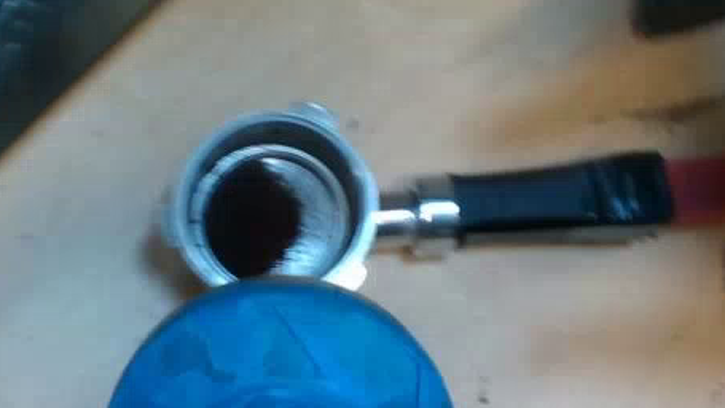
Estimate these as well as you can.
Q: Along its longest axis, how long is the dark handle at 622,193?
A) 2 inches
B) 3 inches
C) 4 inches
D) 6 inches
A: B)
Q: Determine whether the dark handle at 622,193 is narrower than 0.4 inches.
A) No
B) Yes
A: A)
